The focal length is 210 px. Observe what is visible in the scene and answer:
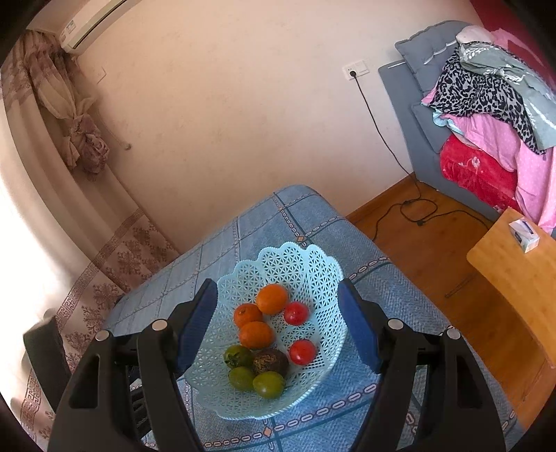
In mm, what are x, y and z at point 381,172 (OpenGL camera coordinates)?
(718, 379, -1294)

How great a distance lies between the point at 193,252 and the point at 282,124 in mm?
844

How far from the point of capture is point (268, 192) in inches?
48.53

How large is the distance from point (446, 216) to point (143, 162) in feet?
5.934

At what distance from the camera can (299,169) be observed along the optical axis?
1.200m

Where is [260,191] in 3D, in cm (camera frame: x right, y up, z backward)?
(-9.1, 21.3, -122.0)

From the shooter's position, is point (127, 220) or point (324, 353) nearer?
point (324, 353)

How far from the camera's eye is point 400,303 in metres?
0.184

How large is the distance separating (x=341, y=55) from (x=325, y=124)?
48.0 cm

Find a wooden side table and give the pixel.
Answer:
(514, 278)

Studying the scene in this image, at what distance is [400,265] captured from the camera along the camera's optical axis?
96.5 cm

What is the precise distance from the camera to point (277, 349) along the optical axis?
0.663ft

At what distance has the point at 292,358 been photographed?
18.4 centimetres

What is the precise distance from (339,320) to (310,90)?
1.192 meters

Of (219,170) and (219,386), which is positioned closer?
(219,386)

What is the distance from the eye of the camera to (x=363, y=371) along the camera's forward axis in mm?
151

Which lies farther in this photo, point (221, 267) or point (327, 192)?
point (327, 192)

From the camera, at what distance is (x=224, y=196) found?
1197mm
